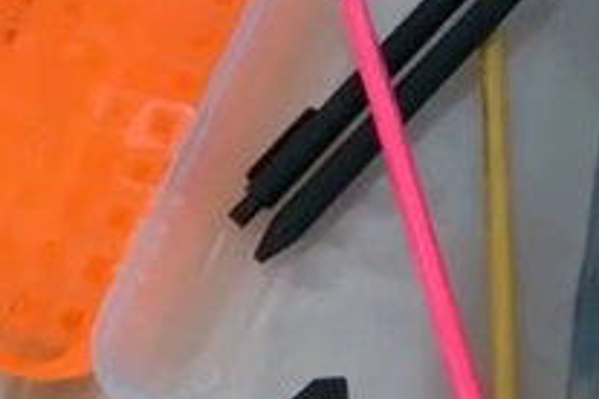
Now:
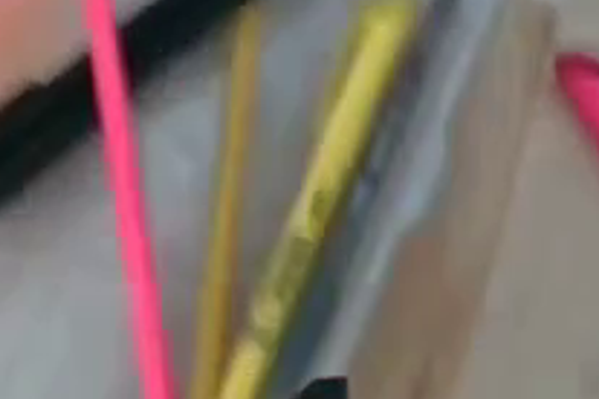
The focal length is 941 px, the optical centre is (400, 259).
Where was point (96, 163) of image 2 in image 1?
[379, 174]
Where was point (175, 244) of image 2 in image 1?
[460, 242]
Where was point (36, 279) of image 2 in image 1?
[339, 287]
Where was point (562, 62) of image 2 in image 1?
out of view
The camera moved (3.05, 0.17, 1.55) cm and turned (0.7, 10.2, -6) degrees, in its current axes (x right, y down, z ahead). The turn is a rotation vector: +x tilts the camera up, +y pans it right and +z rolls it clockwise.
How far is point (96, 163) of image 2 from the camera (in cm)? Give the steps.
In image 1: (379, 174)
Lens distortion: small
Corrected for the turn = (379, 174) rotated by (-0.7, -10.2, 6) degrees = (218, 173)
Parallax in x = 218 - 96 = 122 px
Pixels from centre = 218 - 400 = -182 px
Depth = (focal length * move right - pixels from centre * move ahead) / parallax = (941 * 3.05 - (-182) * 1.55) / 122 = (2870.05 - (-282.1)) / 122 = 3152.15 / 122 = 25.8 cm
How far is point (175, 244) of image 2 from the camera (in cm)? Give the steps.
In image 1: (460, 242)
Lens distortion: small
Corrected for the turn = (460, 242) rotated by (-0.7, -10.2, 6) degrees = (293, 251)
Parallax in x = 293 - 175 = 118 px
Pixels from centre = 293 - 400 = -107 px
Depth = (focal length * move right - pixels from centre * move ahead) / parallax = (941 * 3.05 - (-107) * 1.55) / 118 = (2870.05 - (-165.85)) / 118 = 3035.9 / 118 = 25.7 cm
